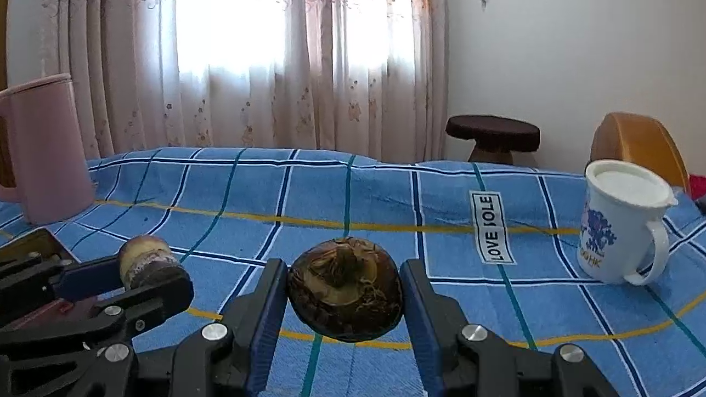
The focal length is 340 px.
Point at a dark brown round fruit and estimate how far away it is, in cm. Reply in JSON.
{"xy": [346, 297], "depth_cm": 10.4}
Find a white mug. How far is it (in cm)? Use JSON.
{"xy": [620, 223], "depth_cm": 21.6}
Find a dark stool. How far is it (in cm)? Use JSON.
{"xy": [494, 132], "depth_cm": 180.2}
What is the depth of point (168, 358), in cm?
6.9
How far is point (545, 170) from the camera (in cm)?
36.4
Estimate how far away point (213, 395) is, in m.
0.056
